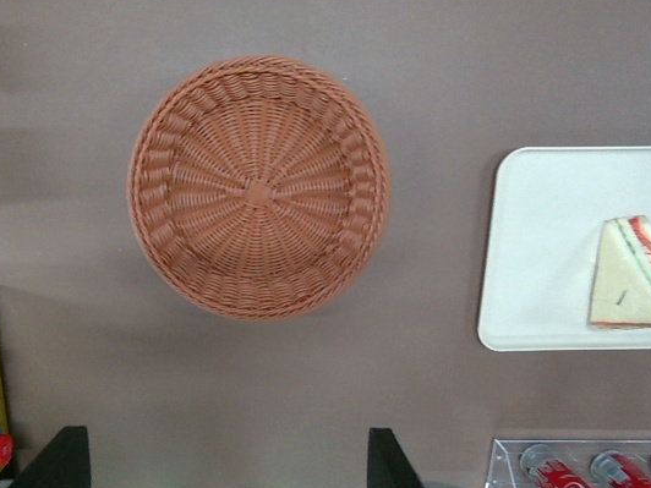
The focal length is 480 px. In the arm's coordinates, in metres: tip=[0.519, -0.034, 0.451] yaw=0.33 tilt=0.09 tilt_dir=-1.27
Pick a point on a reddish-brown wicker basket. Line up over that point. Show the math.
Reddish-brown wicker basket: pixel (260, 184)
Spot straight below the gripper: (256, 237)
Error right in the image ≈ 0.005 m
Error up in the image ≈ 0.065 m
Image right, in the arm's axes = (cos(yaw), sin(yaw)) = (cos(0.33), sin(0.33)) = (0.946, 0.324)
Image up, in the arm's axes = (-sin(yaw), cos(yaw)) = (-0.324, 0.946)
Move = error right × image right + error up × image up = 0.005 × (0.946, 0.324) + 0.065 × (-0.324, 0.946) = (-0.016, 0.063) m
Goal = tip + move = (0.519, -0.034) + (-0.016, 0.063) = (0.503, 0.029) m
Length of the move = √((-0.016)² + 0.063²) = 0.065 m
Already lined up (within 0.02 m)? 0.065 ≥ 0.02, so no
